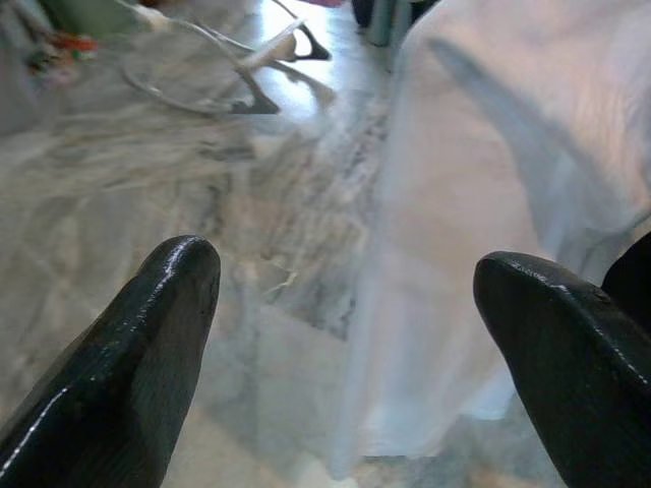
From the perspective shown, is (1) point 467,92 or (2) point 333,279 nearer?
(1) point 467,92

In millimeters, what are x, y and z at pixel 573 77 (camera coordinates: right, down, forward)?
(137, -92, 228)

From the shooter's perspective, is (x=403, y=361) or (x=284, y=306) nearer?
(x=403, y=361)

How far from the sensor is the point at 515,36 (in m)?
0.190

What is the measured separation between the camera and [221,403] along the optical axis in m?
0.789

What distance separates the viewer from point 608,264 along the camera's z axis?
16.29 inches

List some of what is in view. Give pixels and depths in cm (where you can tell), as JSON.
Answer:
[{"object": "white garment", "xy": [529, 203], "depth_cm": 28.8}, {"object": "marble floor", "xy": [154, 203]}]

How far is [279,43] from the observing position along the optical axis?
51.28 inches

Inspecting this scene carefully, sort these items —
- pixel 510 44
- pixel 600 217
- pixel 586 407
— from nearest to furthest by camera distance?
pixel 586 407
pixel 510 44
pixel 600 217

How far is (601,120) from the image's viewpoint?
0.872 feet

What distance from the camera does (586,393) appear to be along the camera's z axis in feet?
0.213

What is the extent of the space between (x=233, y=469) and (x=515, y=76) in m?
0.743

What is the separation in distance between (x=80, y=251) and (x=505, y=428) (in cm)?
102.7

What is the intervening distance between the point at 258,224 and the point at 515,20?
91.8cm

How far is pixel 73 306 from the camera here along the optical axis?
92.8cm

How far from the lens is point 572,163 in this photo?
0.891 ft

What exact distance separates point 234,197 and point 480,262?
1079 millimetres

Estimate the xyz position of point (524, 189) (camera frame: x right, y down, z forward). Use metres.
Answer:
(0.131, -0.036, 0.273)
